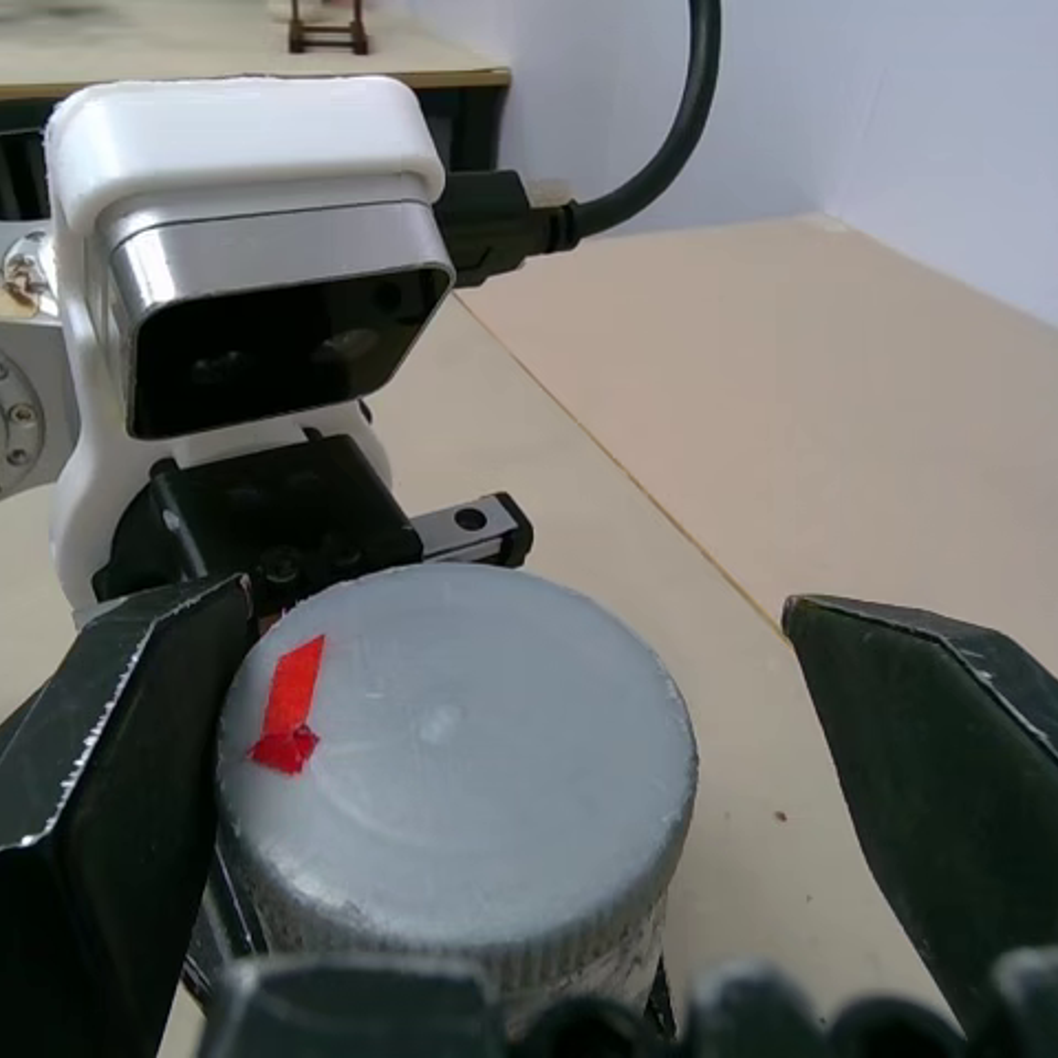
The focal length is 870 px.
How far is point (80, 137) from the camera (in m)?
0.098
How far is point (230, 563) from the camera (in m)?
0.134
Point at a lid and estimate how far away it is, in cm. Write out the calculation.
Pixel: (455, 759)
Edges: (216, 764), (689, 814)
Size in the image = √((689 - 216)² + (814 - 764)²) = 476 px
Real size ≈ 4.2 cm
Distance = focal length · real size / size in the image = 870 · 4.2 / 476 = 7.7 cm
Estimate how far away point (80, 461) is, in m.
0.146
